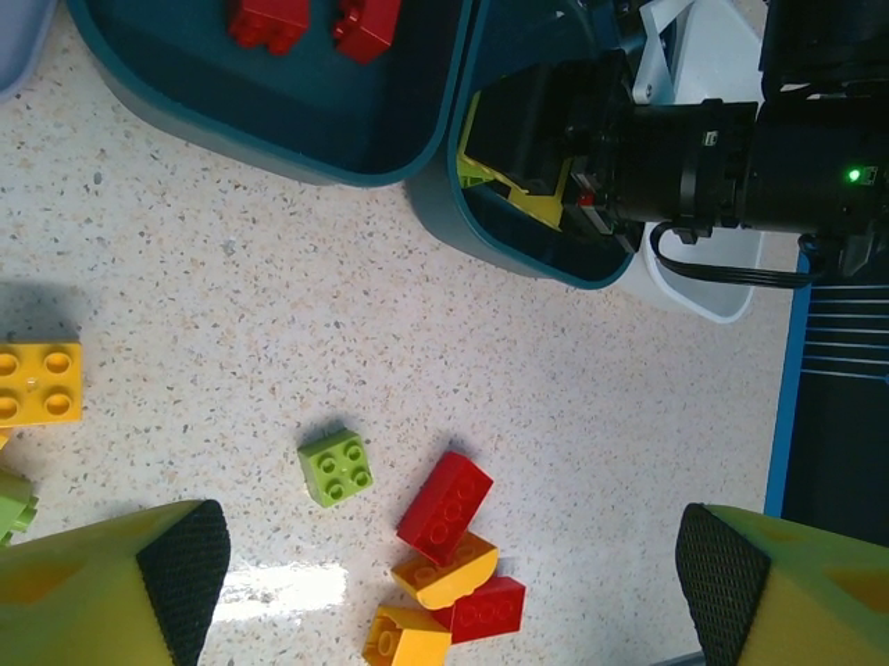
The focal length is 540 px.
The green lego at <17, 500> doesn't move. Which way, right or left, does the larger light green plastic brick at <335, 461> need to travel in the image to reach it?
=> left
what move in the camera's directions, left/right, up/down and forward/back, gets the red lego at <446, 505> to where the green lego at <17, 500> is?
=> 6.6 inches left, 1.7 inches up, 5.2 inches back
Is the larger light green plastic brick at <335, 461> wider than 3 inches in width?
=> no
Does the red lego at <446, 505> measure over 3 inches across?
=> no
